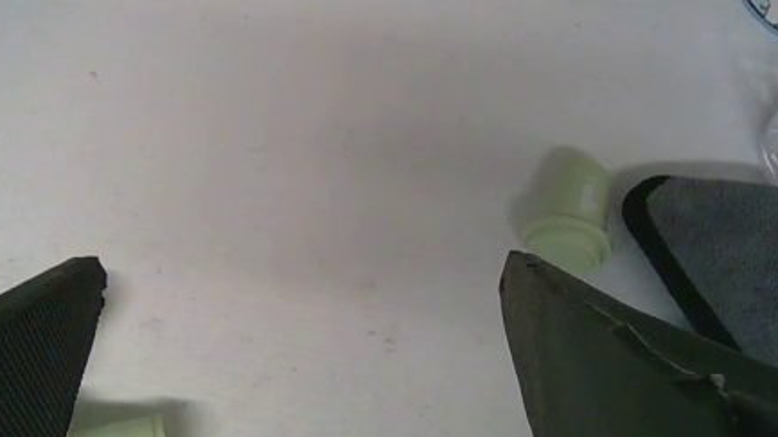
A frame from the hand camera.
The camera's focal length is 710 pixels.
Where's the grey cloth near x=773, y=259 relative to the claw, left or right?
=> Right.
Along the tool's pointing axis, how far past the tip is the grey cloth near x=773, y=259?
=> 6.2 cm.
